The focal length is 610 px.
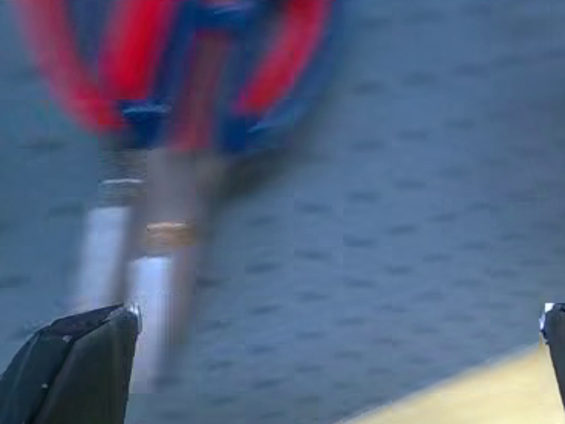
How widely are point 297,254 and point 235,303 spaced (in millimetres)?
38

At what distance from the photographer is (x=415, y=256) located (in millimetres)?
328

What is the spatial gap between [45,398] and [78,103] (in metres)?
0.144

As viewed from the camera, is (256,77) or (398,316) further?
(398,316)

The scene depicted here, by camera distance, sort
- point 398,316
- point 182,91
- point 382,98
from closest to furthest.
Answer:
1. point 182,91
2. point 382,98
3. point 398,316

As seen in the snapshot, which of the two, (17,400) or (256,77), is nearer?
(17,400)

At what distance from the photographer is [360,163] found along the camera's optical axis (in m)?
0.280

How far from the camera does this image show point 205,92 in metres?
0.207

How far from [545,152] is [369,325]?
0.135m

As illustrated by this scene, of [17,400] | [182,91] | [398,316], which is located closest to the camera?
[17,400]

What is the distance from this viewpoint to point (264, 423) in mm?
340

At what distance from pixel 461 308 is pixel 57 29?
277 mm

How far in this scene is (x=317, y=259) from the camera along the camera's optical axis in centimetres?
29.9

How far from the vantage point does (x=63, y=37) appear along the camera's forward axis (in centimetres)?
18.7

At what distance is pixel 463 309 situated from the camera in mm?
368

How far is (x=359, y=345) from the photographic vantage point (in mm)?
343

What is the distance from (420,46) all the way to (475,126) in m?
0.058

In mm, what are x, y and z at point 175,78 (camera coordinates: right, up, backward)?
(-34, 42, -199)

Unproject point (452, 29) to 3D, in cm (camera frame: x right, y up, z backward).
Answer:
(7.3, 7.8, -26.7)

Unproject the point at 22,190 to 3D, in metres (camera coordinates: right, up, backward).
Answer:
(-0.093, 0.007, -0.218)

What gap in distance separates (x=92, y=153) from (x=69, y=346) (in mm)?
156

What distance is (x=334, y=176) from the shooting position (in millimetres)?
277

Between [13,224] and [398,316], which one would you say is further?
[398,316]
